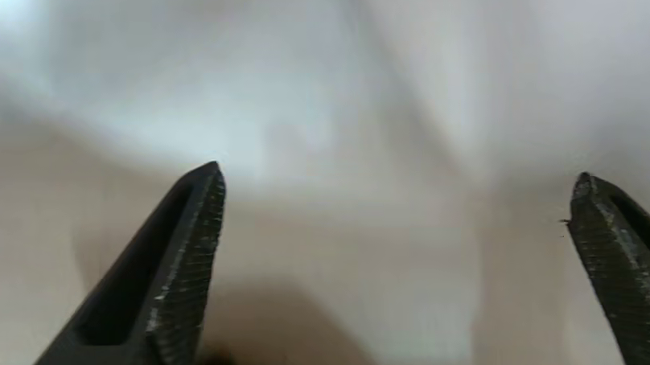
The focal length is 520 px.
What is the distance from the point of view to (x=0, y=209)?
0.789 m

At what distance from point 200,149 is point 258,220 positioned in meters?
0.124

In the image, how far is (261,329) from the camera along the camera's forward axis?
684 millimetres

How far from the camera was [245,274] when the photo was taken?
69.0 cm

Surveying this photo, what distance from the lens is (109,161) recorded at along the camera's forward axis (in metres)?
0.754

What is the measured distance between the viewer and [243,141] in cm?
69.0

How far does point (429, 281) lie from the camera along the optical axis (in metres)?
0.604

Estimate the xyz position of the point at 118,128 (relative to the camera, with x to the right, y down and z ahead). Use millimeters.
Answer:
(-286, -74, 752)

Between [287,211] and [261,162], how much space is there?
72 mm

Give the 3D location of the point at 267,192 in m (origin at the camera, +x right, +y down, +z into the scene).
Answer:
(-0.075, 0.014, 0.694)

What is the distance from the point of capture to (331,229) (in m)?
0.668

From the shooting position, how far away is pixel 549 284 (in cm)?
51.7

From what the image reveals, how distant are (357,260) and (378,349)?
116 mm

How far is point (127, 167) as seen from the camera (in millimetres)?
746

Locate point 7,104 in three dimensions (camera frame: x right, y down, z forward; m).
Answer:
(-0.464, -0.113, 0.804)

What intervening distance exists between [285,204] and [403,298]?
195 mm

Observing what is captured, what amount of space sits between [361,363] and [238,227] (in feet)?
0.783

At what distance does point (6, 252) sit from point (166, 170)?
277mm
